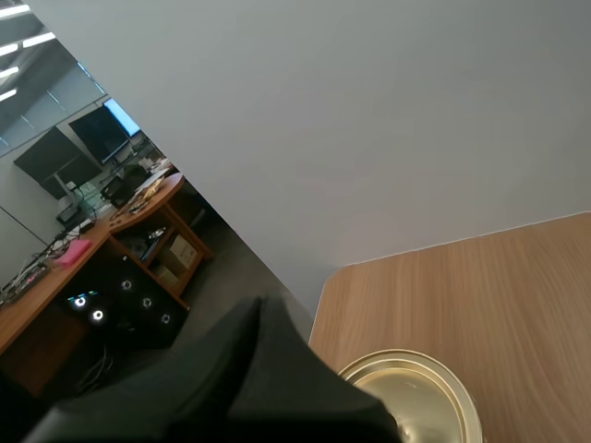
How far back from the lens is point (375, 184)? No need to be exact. 21 inches.
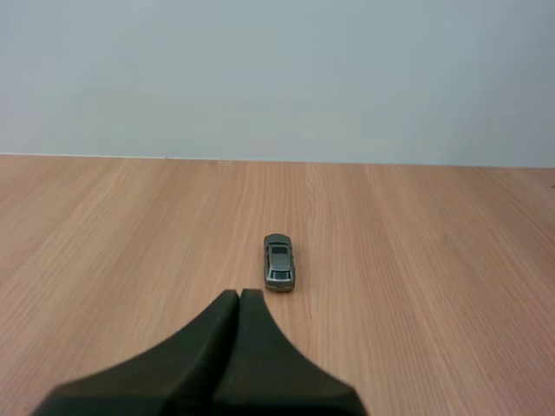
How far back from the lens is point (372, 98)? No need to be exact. 17 inches.
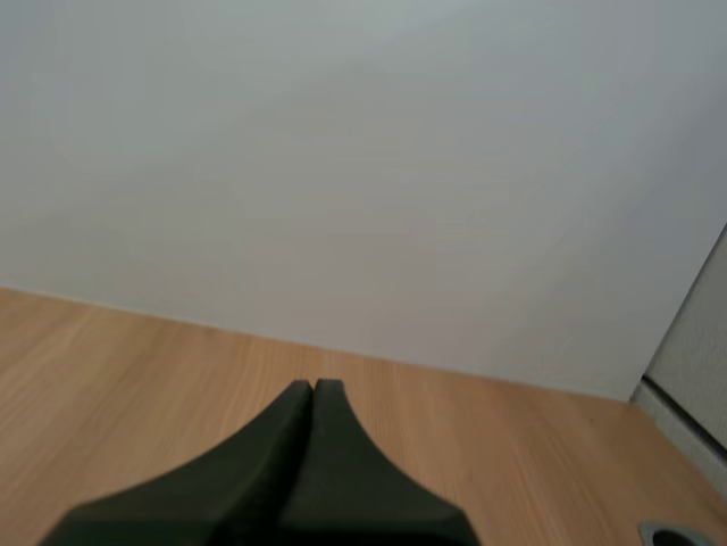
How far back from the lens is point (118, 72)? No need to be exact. 16 inches.
